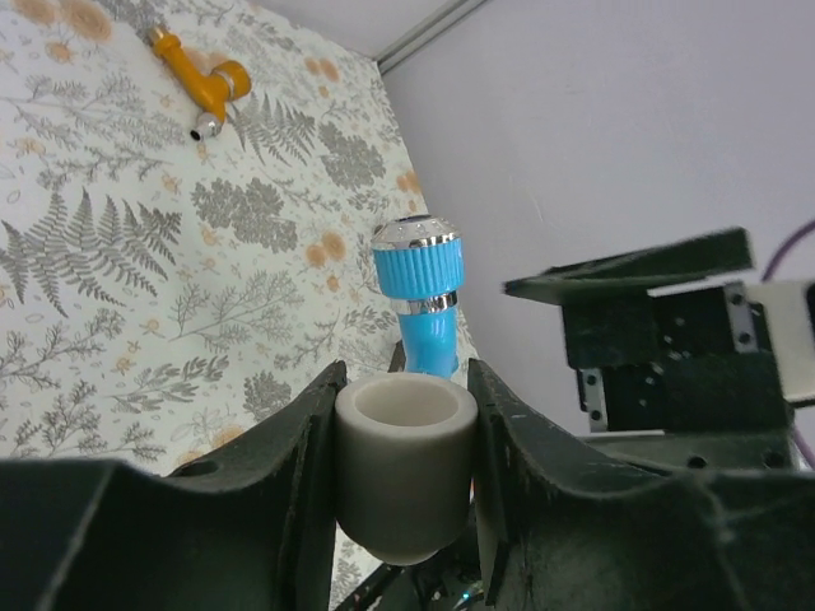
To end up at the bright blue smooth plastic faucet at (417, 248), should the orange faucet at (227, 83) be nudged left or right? Right
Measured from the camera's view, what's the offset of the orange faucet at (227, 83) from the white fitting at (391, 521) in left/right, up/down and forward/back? Left by 19.5 cm, then up by 28.5 cm, then forward by 41.7 cm
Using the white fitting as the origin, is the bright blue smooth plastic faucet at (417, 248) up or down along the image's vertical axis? Up
